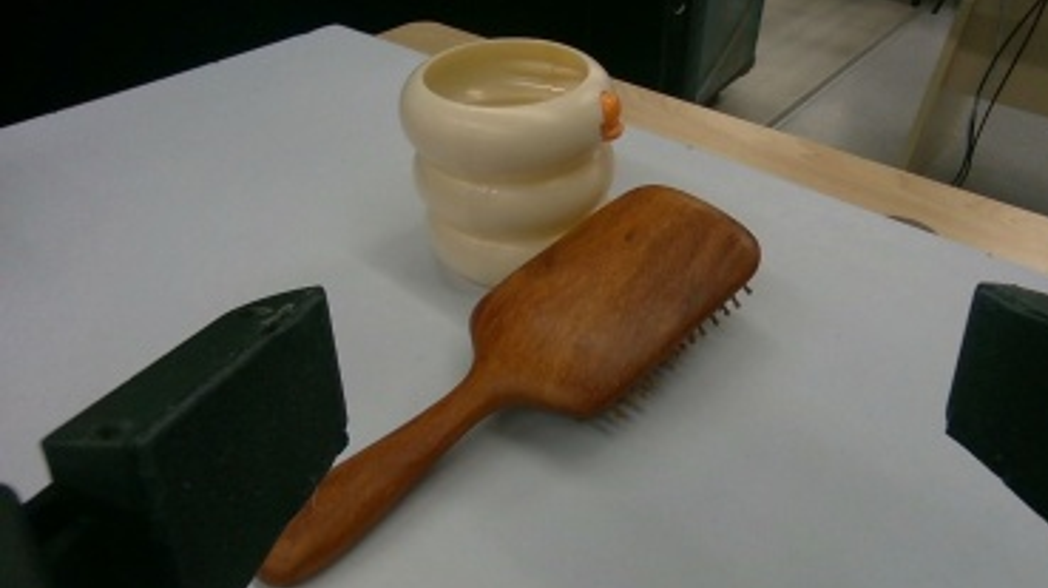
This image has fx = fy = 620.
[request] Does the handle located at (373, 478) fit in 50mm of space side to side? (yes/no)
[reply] yes
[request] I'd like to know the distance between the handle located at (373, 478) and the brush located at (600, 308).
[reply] 109mm
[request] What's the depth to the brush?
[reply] 256mm
